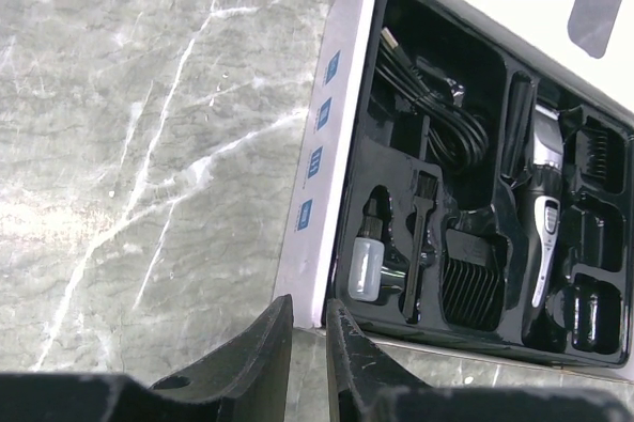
Compare the brush at (x=423, y=201) and the small translucent bottle: which is nearer the fingertips?
The small translucent bottle
For the white box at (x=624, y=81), what's the left/right correction for the gripper?
23.0cm right
How far is the white box from me, looking through this camera?
31.5cm
